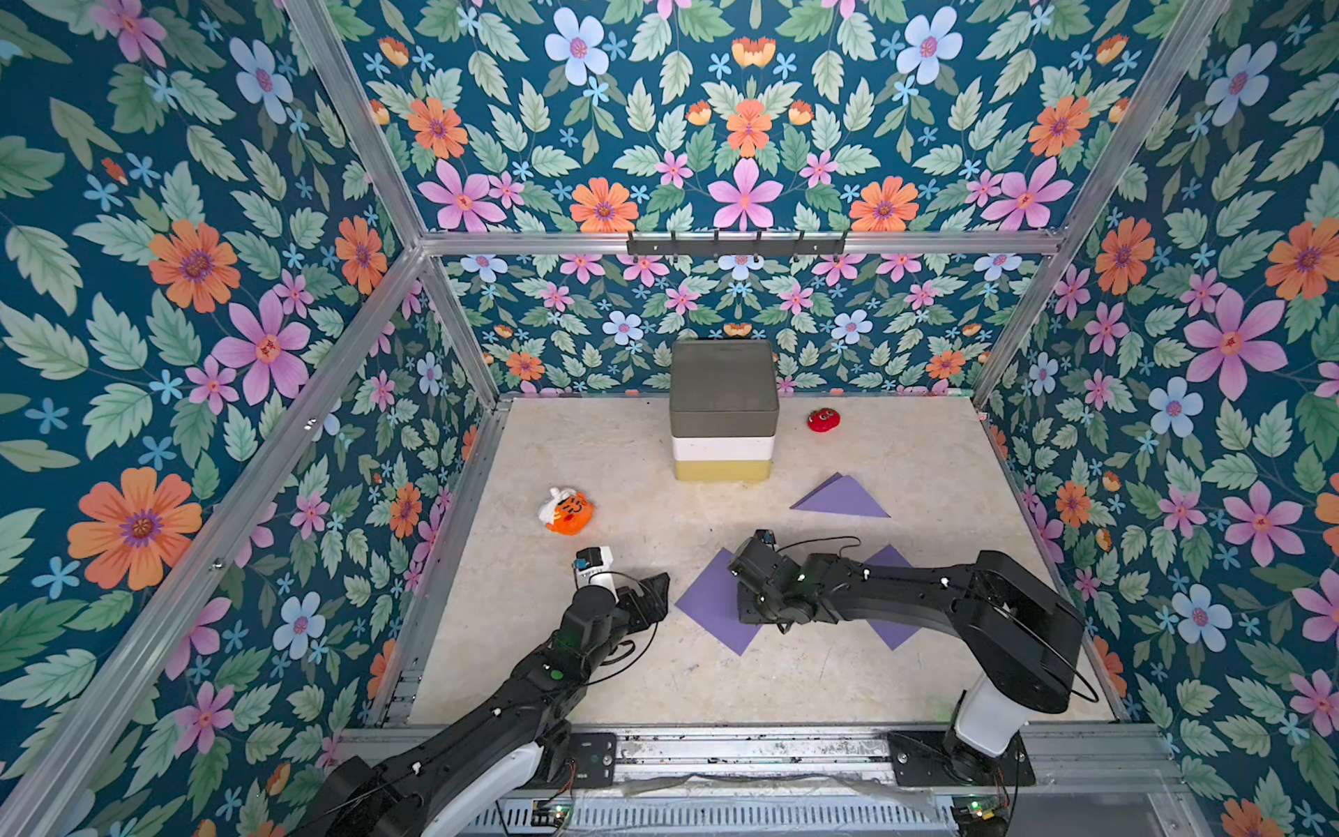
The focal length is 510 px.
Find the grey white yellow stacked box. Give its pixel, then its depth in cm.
(725, 393), 118.9 cm
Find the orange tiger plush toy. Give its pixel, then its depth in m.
(566, 512), 0.964 m
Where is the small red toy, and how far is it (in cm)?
(822, 421), 113.9 cm
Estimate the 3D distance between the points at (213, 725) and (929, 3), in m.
1.27
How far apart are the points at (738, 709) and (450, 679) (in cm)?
47.0
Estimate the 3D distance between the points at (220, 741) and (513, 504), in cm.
52.7
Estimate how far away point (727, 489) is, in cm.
106.1
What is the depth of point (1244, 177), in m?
0.65
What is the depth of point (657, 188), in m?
0.89
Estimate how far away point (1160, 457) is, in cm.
77.9
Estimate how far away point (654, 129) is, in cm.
81.2
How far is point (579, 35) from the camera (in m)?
0.72
